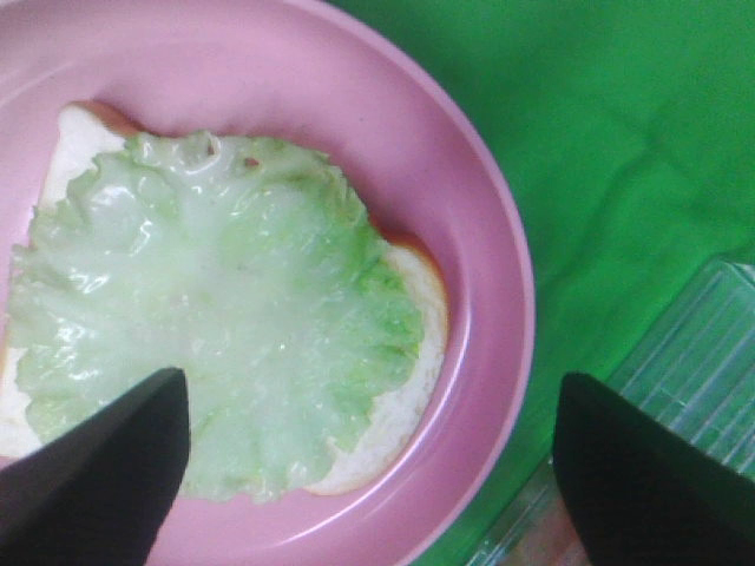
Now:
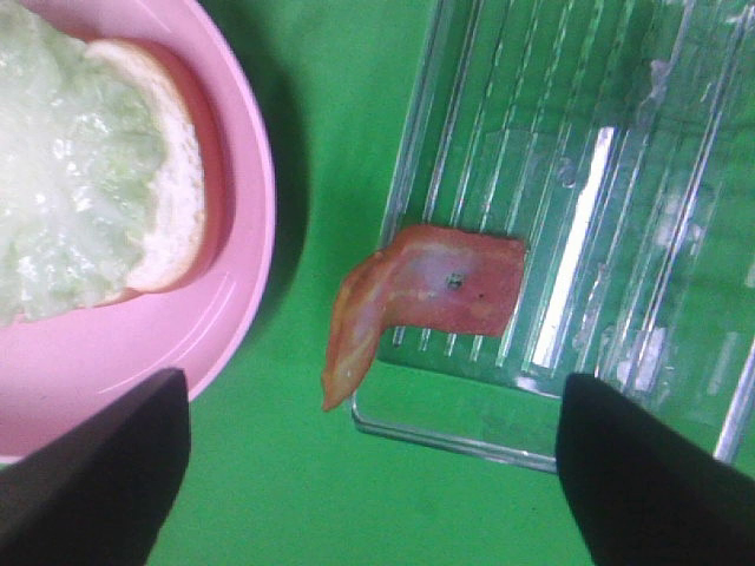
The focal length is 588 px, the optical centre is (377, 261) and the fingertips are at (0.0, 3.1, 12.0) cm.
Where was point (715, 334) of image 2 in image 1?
out of view
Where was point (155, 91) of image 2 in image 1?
[428, 314]
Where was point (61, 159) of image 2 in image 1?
[311, 351]
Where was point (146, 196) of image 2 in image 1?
[368, 409]
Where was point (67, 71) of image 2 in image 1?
[362, 271]
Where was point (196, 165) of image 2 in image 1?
[428, 393]
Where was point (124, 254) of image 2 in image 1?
[323, 462]
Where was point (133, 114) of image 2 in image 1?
[405, 336]
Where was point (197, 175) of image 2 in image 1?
[424, 401]
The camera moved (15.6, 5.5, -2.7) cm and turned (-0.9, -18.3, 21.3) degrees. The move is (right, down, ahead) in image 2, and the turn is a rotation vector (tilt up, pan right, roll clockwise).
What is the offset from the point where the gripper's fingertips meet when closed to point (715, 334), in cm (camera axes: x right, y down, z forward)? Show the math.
Match in image 1: out of view, so can't triangulate
Depth ≈ 24.3 cm
Right of the camera ≈ 13.8 cm
Down from the camera ≈ 3.0 cm
From the fingertips = (right, down, depth) − fingertips = (13.8, 3.0, 24.3) − (0.0, 3.1, 12.0) = (13.8, -0.1, 12.3) cm
Between the fingers? no
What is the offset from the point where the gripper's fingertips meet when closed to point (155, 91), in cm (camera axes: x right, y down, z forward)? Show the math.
Match in image 1: (428, 314)
Lens distortion: small
With the camera's turn undone = (428, 314) rotated by (0.9, 18.3, -21.3) degrees = (641, 248)
Disparity in x = 641 − 155 = 486 px
Pixels from centre = 641 − 377 = 264 px
Depth = (focal length × move right − pixels from centre × move ahead) ÷ disparity = (588 × 15.6 − 264 × (-2.7)) ÷ 486 = (9172.8 − (-712.8)) ÷ 486 = 9885.6 ÷ 486 = 20.3 cm
Right of the camera = (x − centre x) × depth ÷ focal length = (155 − 377) × 20.3 ÷ 588 = -7.7 cm
Down from the camera = (y − centre y) × depth ÷ focal length = (91 − 261) × 20.3 ÷ 588 = -5.9 cm
From the fingertips = (right, down, depth) − fingertips = (-7.7, -5.9, 20.3) − (0.0, 3.1, 12.0) = (-7.7, -9.0, 8.3) cm
Between the fingers? no
